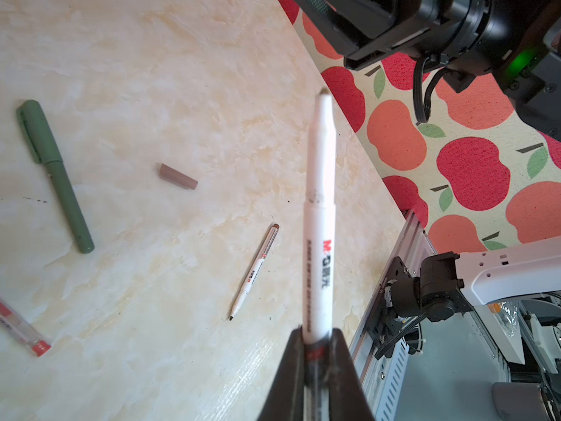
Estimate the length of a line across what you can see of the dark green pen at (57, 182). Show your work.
Real size: about 13.7 cm
Edge pixels: (25, 101), (85, 253)
Size in the image = sqrt((85 - 25)^2 + (253 - 101)^2) = 163 px
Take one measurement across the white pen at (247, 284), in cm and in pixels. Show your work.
Real size: about 13.2 cm
Edge pixels: (230, 320), (277, 224)
Size in the image = sqrt((277 - 230)^2 + (320 - 224)^2) = 107 px
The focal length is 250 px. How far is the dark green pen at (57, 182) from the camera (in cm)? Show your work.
Distance = focal length * real size / size in the image = 250 * 13.7 / 163 = 21.0 cm
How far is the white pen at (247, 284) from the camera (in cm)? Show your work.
Distance = focal length * real size / size in the image = 250 * 13.2 / 107 = 30.8 cm
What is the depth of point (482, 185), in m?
0.64
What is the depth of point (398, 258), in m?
0.57
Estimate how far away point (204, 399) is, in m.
0.24
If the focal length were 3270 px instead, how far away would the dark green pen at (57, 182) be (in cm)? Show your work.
Distance = focal length * real size / size in the image = 3270 * 13.7 / 163 = 274.8 cm
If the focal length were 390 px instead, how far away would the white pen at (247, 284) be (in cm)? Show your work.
Distance = focal length * real size / size in the image = 390 * 13.2 / 107 = 48.1 cm
